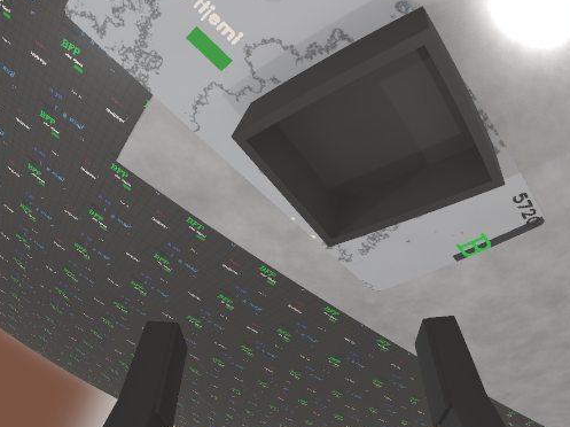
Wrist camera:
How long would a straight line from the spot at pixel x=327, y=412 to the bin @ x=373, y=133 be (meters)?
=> Approximately 2.747 m
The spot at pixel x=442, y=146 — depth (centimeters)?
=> Approximately 31.0 cm
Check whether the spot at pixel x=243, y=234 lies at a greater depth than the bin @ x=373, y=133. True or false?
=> True
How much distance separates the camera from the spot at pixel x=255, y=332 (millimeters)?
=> Approximately 1956 mm
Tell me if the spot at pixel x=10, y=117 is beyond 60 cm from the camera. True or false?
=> True
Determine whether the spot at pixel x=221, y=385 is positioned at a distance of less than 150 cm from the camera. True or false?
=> False
